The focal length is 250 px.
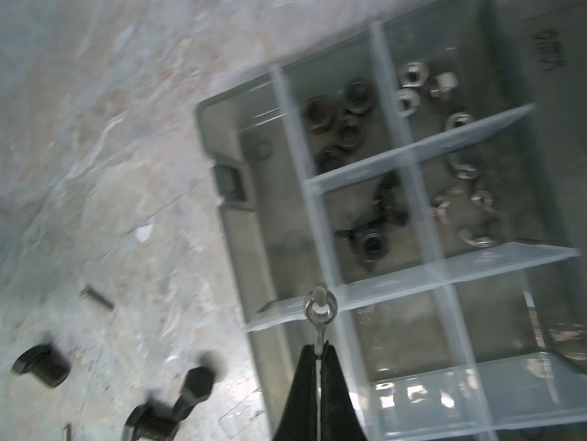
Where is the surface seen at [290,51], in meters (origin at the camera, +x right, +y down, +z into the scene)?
(-0.001, -0.137, 0.215)

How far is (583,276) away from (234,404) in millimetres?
264

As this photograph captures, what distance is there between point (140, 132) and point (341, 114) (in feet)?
0.640

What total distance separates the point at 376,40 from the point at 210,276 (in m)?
0.213

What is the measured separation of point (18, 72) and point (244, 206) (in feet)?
1.000

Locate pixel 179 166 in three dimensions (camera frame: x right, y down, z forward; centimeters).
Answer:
(-10.6, -4.7, 24.0)

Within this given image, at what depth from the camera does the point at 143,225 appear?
0.249 metres

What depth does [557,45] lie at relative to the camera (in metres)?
0.136

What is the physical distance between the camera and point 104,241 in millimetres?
259

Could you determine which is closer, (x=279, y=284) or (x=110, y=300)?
(x=279, y=284)

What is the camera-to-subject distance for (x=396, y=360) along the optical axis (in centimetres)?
18.5

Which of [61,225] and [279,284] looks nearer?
[279,284]

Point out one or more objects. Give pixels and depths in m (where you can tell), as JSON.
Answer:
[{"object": "thin silver screw", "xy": [320, 306]}, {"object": "box lid", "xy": [584, 114], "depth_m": 0.130}]

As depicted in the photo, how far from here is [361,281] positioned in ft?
0.625

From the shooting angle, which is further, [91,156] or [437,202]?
[91,156]

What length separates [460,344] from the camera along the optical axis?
0.142 m

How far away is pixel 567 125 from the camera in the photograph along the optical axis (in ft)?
0.430

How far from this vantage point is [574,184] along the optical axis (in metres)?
0.129
